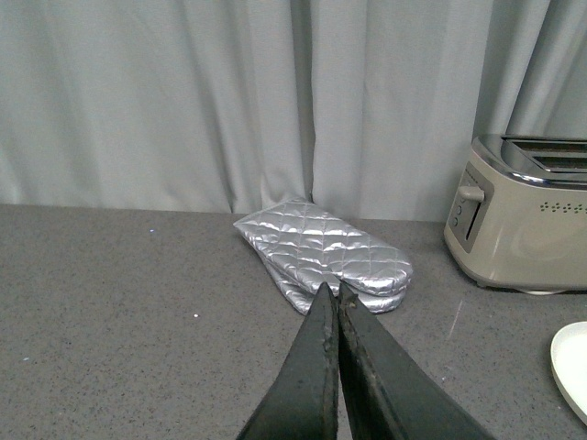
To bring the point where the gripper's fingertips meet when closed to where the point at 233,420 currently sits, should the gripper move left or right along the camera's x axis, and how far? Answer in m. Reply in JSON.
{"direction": "left", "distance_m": 0.068}

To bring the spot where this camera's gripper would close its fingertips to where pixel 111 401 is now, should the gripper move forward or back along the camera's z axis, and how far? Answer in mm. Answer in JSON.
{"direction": "forward", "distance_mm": 265}

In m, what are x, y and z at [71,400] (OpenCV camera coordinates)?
(-0.225, 0.177, 0.367)

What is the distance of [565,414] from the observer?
0.37 meters

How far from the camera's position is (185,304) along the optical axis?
486 mm

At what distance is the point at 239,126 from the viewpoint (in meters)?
0.61

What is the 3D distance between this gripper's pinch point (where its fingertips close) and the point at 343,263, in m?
0.41

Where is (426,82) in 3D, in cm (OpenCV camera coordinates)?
(20.2, -21.6, 54.8)

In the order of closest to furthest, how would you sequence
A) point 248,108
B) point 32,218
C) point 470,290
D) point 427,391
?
point 427,391
point 470,290
point 248,108
point 32,218

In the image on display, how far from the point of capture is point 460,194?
1.623 ft

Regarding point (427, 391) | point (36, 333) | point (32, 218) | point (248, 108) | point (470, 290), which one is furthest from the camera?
point (32, 218)

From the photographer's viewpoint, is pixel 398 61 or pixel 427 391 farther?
pixel 398 61

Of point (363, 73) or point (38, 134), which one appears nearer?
point (363, 73)

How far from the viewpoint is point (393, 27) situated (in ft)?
1.69

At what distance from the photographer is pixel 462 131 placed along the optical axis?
1.906ft

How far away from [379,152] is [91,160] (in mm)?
504

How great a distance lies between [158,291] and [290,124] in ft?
1.06

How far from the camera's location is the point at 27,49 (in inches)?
21.47

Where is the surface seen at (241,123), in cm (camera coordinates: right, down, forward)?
(-8.5, -16.9, 60.6)

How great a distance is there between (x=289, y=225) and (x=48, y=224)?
430mm

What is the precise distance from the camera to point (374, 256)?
51.1cm

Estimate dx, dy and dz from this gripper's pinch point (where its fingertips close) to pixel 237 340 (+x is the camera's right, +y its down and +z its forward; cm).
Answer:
(-7.7, 12.0, 33.6)

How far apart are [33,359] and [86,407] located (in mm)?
100

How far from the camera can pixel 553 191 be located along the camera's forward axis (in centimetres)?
42.3

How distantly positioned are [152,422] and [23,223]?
0.49 meters

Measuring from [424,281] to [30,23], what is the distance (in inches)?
27.11
